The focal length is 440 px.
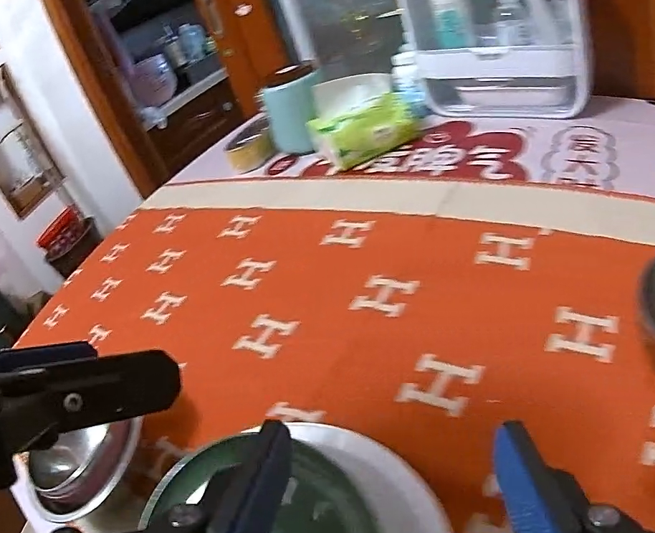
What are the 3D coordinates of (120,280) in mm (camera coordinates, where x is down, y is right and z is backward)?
(14, -305, -592)

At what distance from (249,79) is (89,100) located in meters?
0.728

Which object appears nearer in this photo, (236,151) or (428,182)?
(428,182)

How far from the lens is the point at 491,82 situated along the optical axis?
1.775 feet

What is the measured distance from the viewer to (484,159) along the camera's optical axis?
1.647ft

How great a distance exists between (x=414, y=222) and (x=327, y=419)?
0.230m

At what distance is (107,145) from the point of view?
1473 mm

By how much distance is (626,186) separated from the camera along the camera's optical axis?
380 mm

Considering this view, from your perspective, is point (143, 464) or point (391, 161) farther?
point (391, 161)

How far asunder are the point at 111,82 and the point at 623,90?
57.44 inches

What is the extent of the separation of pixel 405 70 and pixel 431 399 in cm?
53.5

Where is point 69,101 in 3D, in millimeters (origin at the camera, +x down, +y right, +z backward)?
(-657, -1023, -1408)

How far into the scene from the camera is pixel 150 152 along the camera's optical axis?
1.458m

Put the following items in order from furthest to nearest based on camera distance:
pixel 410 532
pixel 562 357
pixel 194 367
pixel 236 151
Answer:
pixel 236 151, pixel 194 367, pixel 562 357, pixel 410 532

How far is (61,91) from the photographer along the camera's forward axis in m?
1.386

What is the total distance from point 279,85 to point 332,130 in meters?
0.133

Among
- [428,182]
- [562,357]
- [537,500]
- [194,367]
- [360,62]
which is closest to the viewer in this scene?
[537,500]

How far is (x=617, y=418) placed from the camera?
0.713ft

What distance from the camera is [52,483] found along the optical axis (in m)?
0.277

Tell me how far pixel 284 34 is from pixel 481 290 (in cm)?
76.2

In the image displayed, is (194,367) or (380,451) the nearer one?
(380,451)

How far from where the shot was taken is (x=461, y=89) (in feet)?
1.901

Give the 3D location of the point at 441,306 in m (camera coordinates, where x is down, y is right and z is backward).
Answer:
(0.032, 0.092, -0.345)
